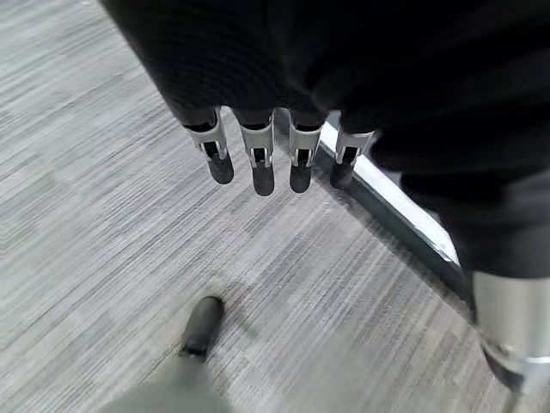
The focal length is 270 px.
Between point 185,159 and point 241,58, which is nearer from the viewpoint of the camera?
point 241,58

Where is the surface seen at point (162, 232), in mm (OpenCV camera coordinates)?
(-241, 22, 550)

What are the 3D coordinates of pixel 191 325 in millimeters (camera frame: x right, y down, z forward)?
(-170, 196, 511)

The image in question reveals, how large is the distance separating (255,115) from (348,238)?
1.817ft

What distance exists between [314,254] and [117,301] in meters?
0.403

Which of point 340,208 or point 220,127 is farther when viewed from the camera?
point 340,208

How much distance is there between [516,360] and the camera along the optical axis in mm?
83

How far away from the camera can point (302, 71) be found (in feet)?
0.207

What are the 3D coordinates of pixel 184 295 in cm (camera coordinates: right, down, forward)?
(-19.1, 14.6, 53.4)

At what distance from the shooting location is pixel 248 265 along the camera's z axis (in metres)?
0.572

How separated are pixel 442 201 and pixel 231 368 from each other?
0.554 meters

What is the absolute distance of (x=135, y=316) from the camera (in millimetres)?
509

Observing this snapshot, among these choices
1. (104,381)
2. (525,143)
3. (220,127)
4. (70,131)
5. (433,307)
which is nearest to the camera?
(525,143)

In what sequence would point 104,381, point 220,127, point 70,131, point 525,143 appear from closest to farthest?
point 525,143 → point 220,127 → point 104,381 → point 70,131

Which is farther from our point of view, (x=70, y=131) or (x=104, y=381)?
(x=70, y=131)

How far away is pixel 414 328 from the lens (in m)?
0.611

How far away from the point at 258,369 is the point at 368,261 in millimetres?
331

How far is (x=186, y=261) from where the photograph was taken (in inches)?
21.55

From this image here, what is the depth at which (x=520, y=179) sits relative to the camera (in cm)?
5.5

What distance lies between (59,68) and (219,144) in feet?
2.365

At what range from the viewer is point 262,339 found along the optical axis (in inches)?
21.51

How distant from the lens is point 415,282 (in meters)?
0.640

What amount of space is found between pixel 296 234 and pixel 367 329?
0.258 meters
